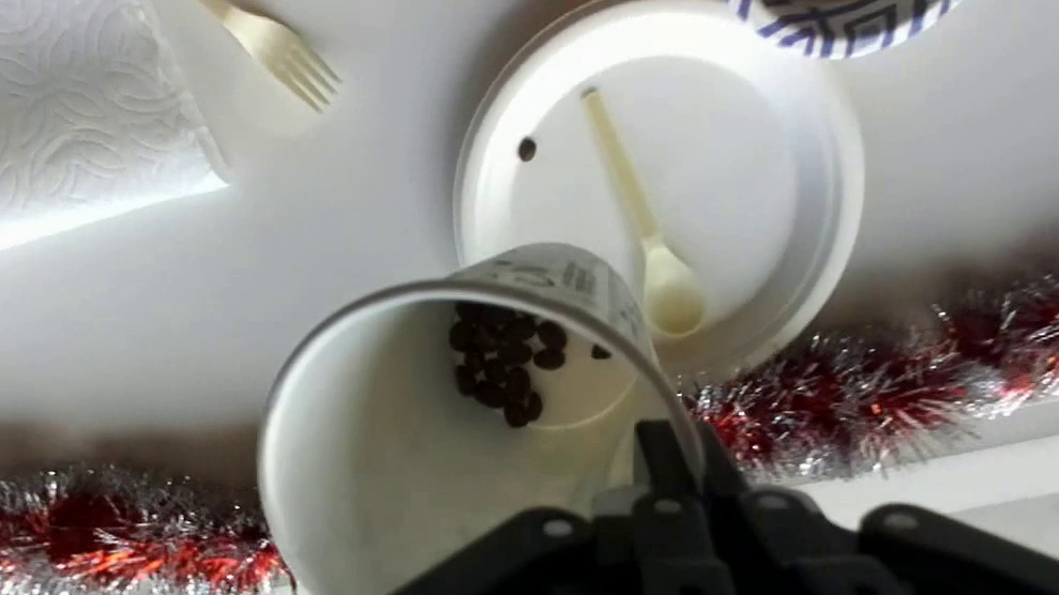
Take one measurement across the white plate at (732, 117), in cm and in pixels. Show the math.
True size ≈ 21.9 cm
Opposite edges: (496, 81), (844, 264)
Size in the image = √((844 - 496)² + (264 - 81)²) = 393 px
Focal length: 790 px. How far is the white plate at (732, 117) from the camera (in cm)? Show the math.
Depth = focal length × true size / size in the image = 790 × 21.9 / 393 = 44.0 cm
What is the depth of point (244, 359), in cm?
48.1
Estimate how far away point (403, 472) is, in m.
0.201
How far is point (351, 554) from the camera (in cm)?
17.8
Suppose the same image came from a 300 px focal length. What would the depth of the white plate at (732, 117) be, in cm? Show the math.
Depth = focal length × true size / size in the image = 300 × 21.9 / 393 = 16.7 cm
